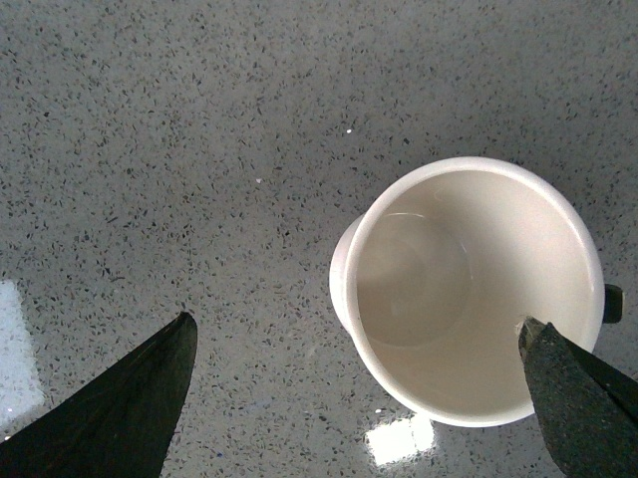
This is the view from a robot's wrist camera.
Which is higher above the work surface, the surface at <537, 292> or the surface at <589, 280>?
The surface at <589, 280>.
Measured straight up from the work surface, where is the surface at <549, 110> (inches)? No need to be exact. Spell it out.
Zero inches.
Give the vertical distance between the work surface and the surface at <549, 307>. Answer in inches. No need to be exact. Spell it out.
Three inches.
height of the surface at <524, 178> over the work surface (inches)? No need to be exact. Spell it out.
Four inches.
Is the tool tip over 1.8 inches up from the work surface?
Yep.
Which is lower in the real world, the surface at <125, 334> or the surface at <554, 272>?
The surface at <125, 334>.
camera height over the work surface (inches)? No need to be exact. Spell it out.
Nine inches.
